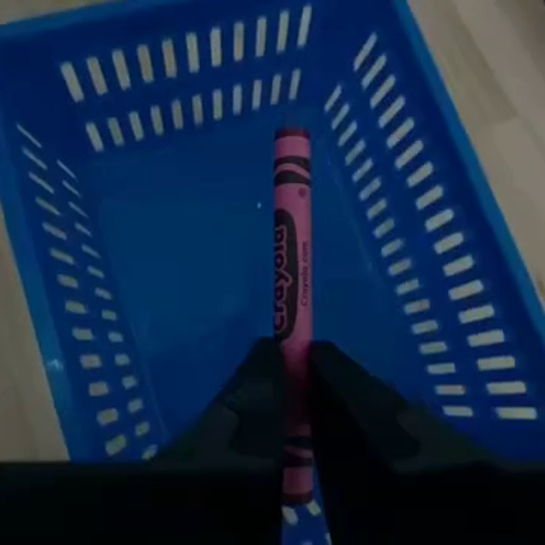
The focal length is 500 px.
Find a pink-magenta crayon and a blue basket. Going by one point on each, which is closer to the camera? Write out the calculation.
Pink-magenta crayon: at (294, 150), depth ≈ 10.6 cm
Blue basket: at (138, 91), depth ≈ 14.9 cm
Depths: 10.6 < 14.9
Closer to the camera: pink-magenta crayon
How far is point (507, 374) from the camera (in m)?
0.128
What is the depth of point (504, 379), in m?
0.130
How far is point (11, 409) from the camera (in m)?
0.155
